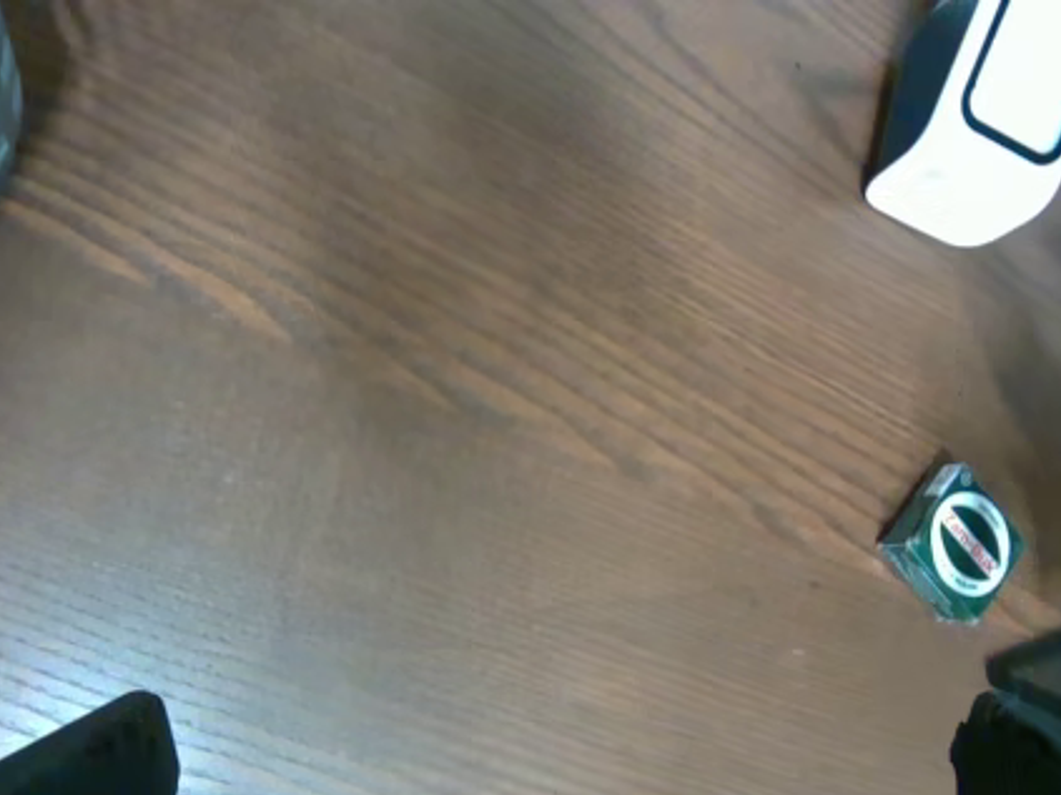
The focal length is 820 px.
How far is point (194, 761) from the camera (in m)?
0.331
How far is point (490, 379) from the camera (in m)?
0.386
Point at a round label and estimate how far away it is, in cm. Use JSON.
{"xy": [966, 522], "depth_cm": 44.0}
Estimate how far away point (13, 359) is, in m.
0.322
